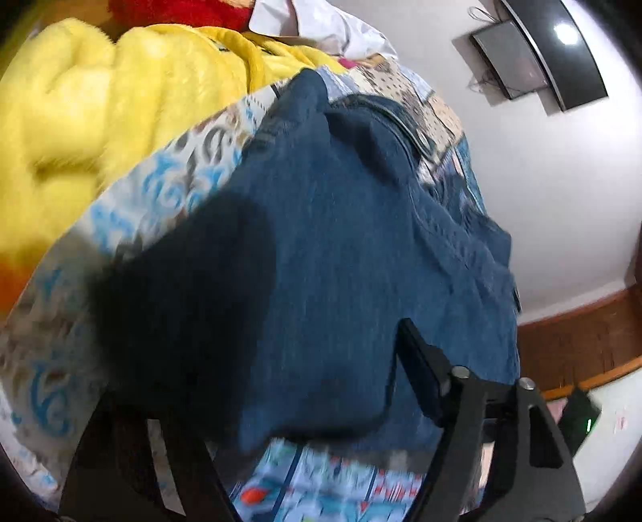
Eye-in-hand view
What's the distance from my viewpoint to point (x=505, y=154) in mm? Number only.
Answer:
1043
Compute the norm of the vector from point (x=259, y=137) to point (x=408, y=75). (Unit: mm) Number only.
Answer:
521
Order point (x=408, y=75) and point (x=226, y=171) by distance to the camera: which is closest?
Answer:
point (x=226, y=171)
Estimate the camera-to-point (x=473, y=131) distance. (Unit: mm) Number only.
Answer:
1054
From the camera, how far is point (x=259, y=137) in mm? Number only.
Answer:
93
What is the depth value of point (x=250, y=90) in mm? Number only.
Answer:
107
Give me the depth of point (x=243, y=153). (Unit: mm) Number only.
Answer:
88
